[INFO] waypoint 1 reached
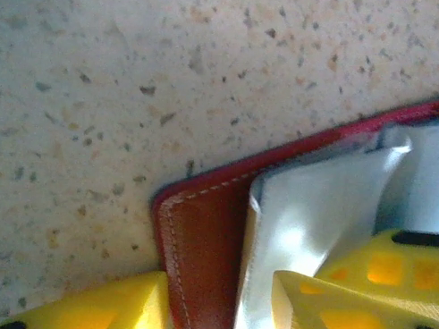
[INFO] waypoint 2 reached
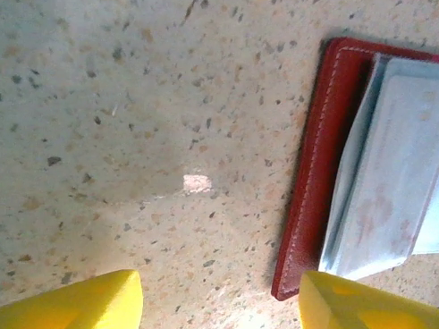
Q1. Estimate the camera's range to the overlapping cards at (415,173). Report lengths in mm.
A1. 150

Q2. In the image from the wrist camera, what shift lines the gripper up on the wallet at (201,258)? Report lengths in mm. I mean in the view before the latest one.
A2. left 5; up 7

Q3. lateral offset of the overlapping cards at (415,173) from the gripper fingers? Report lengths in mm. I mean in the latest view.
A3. right 85

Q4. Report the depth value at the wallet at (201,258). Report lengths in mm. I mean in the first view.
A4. 93

